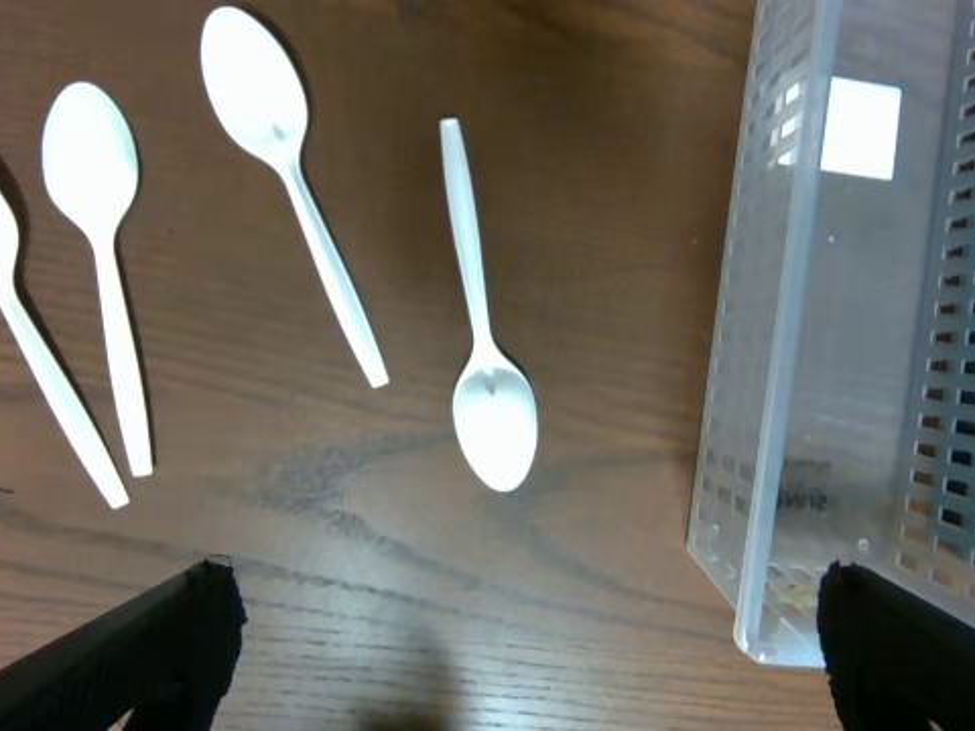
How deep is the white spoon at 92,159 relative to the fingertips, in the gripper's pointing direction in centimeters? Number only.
21
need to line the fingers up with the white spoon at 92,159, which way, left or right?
left
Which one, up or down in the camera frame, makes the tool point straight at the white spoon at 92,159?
up
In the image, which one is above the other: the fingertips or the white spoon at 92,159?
the white spoon at 92,159
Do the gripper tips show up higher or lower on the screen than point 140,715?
higher
